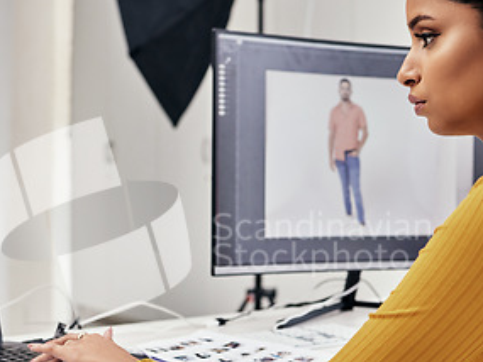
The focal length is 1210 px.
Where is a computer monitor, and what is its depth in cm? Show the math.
Pixel: (314, 176)
Edges: (216, 85), (433, 230)
Apparent span = sqrt((433 - 216)^2 + (230 - 85)^2) = 261 px
Real span: about 37.7 cm
Depth = focal length * real span / apparent span = 1210 * 37.7 / 261 = 174.8 cm
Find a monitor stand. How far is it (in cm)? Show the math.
Pixel: (333, 307)
Edges: (277, 327), (356, 291)
Apparent span = sqrt((356 - 277)^2 + (327 - 291)^2) = 87 px
Real span: about 13.4 cm
Depth = focal length * real span / apparent span = 1210 * 13.4 / 87 = 186.4 cm
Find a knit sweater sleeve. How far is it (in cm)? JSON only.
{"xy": [387, 347], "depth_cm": 110.3}
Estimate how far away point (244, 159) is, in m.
1.675
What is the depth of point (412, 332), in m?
1.095
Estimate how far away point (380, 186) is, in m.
1.797
